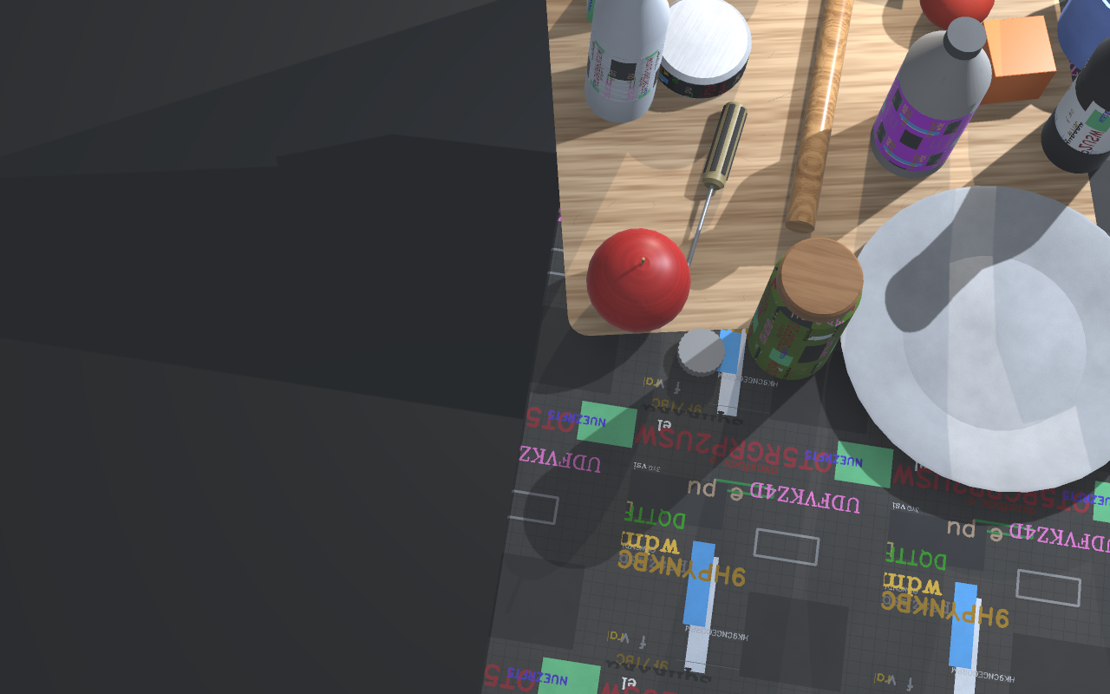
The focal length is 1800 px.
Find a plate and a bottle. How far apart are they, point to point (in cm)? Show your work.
Plate: pixel (987, 337), depth ≈ 148.3 cm
Bottle: pixel (932, 100), depth ≈ 140.2 cm
Difference across the image ≈ 19.4 cm
Depth difference = 148.3 - 140.2 = 8.1 cm
Total distance = √(difference across the image² + depth difference²) = √(19.4² + 8.1²) = 21.0 cm
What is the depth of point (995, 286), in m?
1.497
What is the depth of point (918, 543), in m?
1.430
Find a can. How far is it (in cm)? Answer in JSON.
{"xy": [704, 49], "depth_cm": 152.2}
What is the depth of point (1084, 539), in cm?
143.6
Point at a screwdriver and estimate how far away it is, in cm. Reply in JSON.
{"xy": [721, 156], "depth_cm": 150.8}
